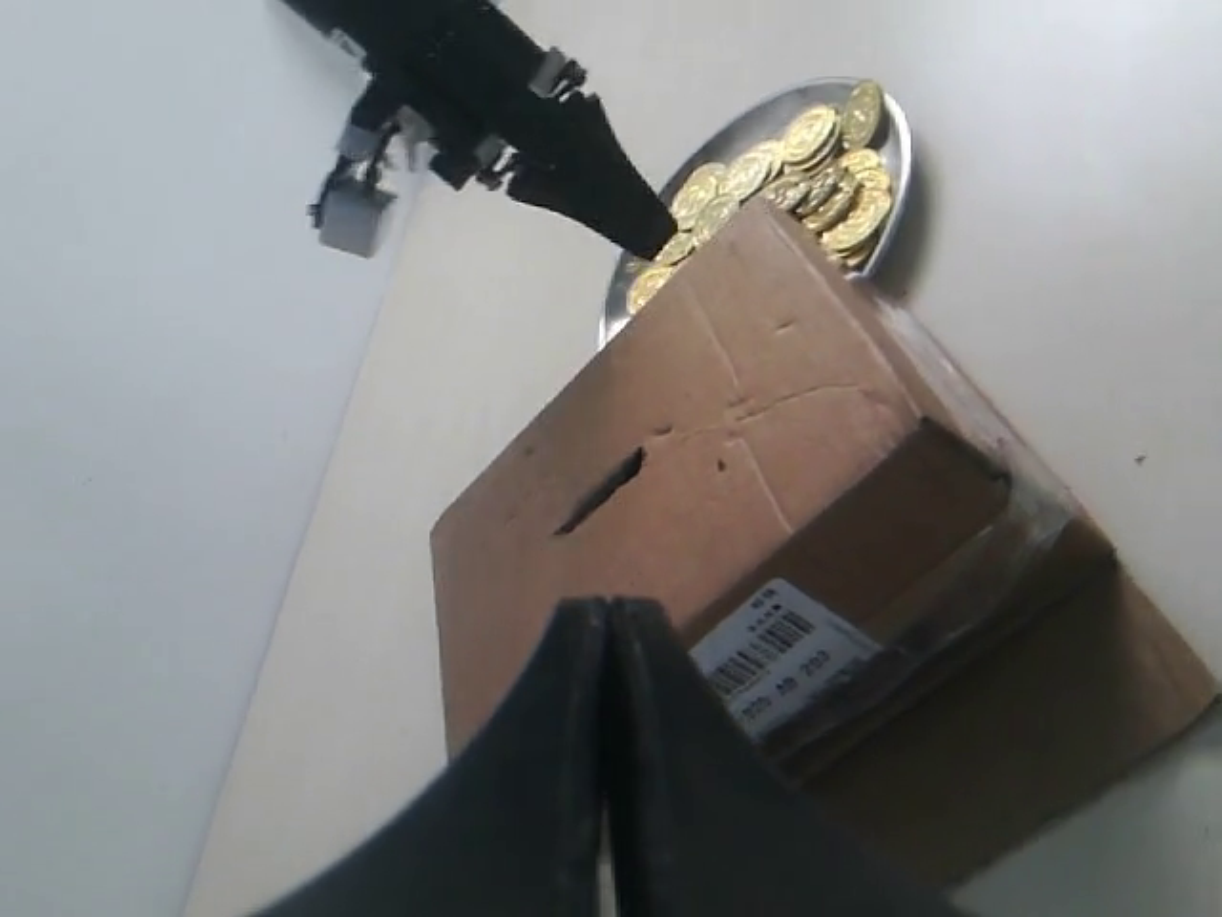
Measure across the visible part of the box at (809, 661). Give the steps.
Physical span ≈ 21.1 cm
Endpoints: (544, 408), (1004, 847)
Apparent span = √((1004 - 544)² + (847 - 408)²) = 636 px
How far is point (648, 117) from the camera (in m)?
0.656
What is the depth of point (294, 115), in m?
0.881
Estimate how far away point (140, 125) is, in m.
0.769
